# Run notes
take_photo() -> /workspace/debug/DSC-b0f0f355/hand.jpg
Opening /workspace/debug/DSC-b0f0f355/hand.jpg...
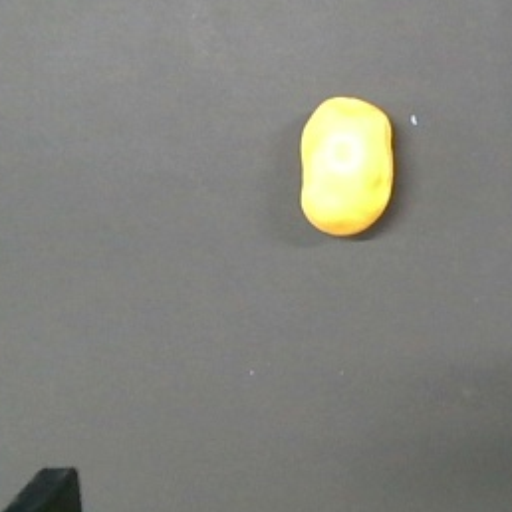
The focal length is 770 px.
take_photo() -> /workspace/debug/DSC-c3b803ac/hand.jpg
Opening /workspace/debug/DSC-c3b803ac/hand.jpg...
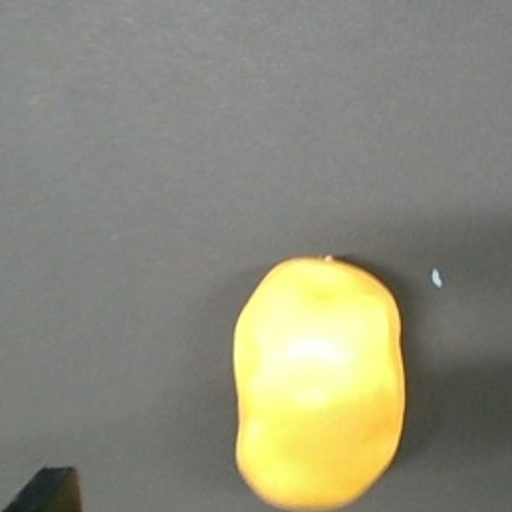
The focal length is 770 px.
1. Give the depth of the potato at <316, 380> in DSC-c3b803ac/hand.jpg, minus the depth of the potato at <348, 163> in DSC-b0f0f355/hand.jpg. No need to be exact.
-24 centimeters
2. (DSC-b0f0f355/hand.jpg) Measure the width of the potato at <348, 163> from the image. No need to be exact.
6 centimeters
